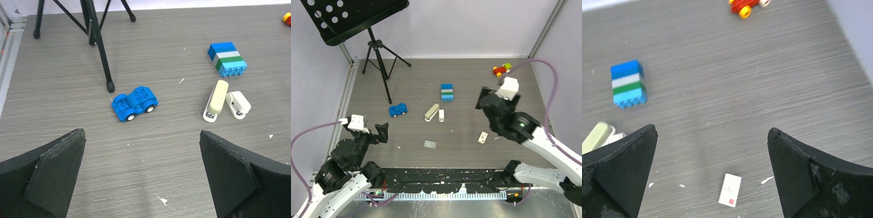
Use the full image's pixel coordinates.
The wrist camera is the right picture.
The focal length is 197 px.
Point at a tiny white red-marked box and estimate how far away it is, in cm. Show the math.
Location: (730, 190)
Edges: (726, 205), (734, 175)
Span in the image = √((734 - 726)² + (205 - 175)²) = 31 px
Physical span ≈ 5.5 cm
Depth = focal length · physical span / span in the image = 197 · 5.5 / 31 = 35.0 cm
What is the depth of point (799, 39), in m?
0.485
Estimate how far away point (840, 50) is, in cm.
46.6
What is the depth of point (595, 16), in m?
0.561
